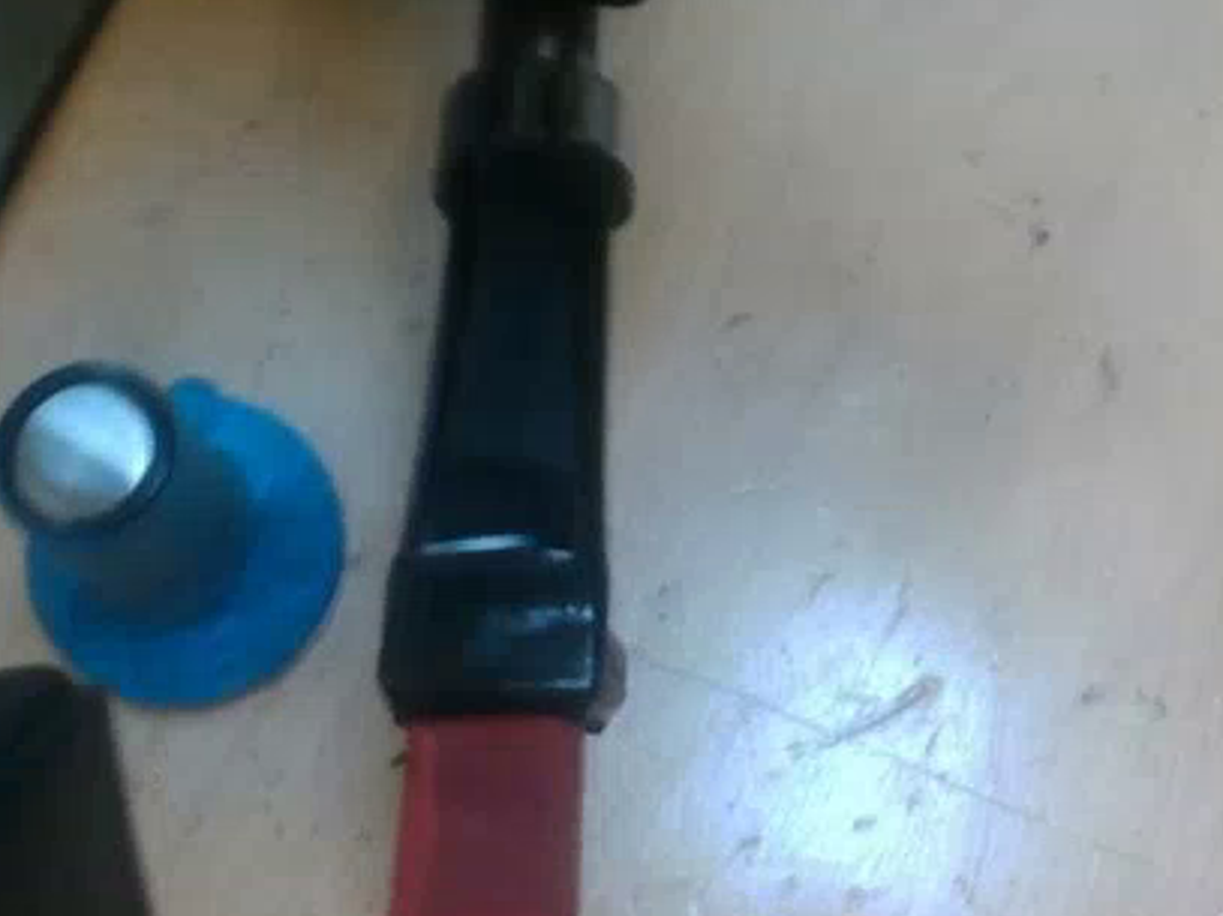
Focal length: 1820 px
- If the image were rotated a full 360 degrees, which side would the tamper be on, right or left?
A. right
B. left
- B.
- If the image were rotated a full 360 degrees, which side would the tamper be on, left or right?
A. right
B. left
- B.
